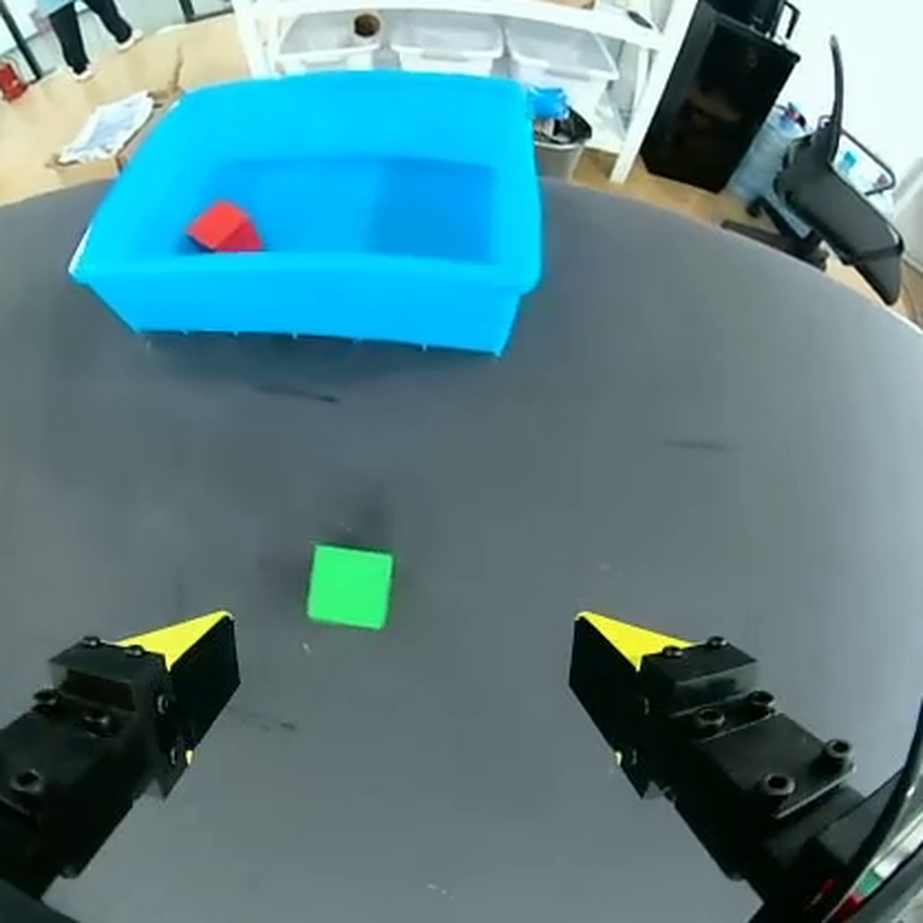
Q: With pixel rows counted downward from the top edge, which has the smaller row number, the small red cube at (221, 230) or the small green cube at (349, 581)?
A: the small red cube
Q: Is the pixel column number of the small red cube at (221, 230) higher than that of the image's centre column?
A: no
